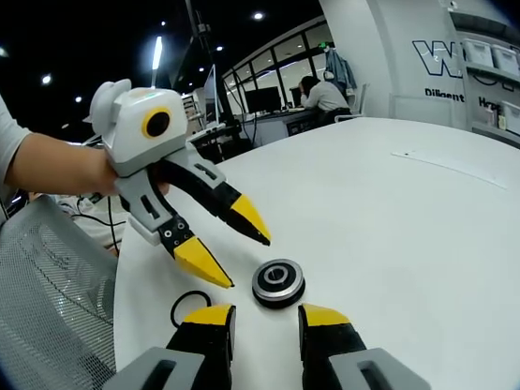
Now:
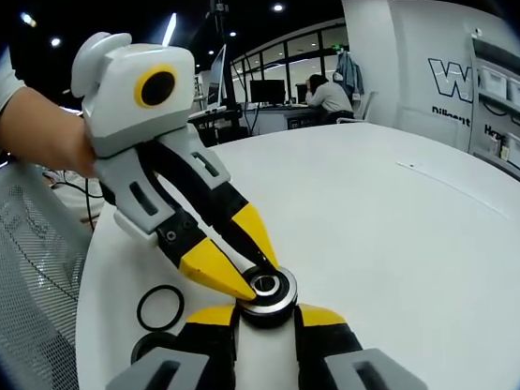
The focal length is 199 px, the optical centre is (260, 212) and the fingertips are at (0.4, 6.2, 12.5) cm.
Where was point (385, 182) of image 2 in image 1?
[381, 174]
